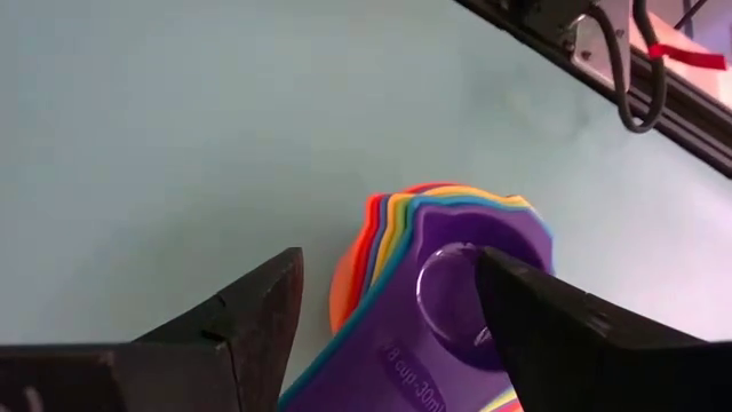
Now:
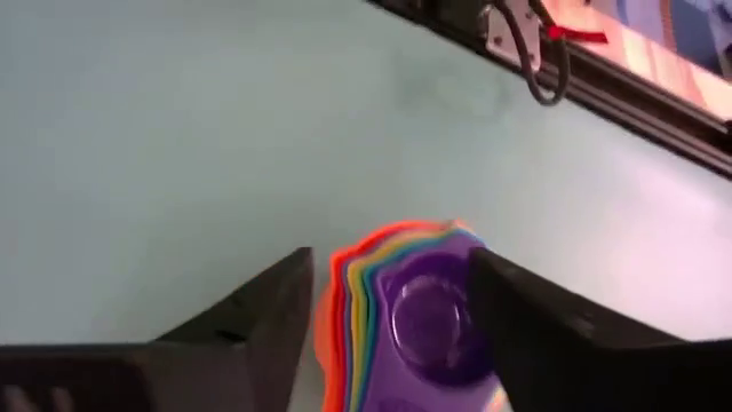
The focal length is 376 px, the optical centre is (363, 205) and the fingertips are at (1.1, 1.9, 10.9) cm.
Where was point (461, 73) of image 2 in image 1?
[542, 86]
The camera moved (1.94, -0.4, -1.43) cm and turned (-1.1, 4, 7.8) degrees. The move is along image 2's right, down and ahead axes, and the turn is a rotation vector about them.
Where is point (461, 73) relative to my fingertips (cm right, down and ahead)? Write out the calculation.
Match in image 1: (542, 86)
Lens distortion: small
Corrected for the turn = (542, 86) rotated by (1.1, -4, -7.8) degrees = (494, 61)
Parallax in x = 494 − 461 = 33 px
Pixels from centre = 494 − 363 = 131 px
Depth = (focal length × move right − pixels from centre × move ahead) ÷ parallax = (376 × 1.94 − 131 × (-1.43)) ÷ 33 = (729.44 − (-187.33)) ÷ 33 = 916.77 ÷ 33 = 27.8 cm
Right of the camera = (x − centre x) × depth ÷ focal length = (461 − 363) × 27.8 ÷ 376 = 7.2 cm
Down from the camera = (y − centre y) × depth ÷ focal length = (73 − 205) × 27.8 ÷ 376 = -9.8 cm
Offset = (right, down, depth) − fingertips = (7.2, -9.8, 27.8) − (1.1, 1.9, 10.9) = (6.1, -11.7, 16.9) cm
Between the fingers? no
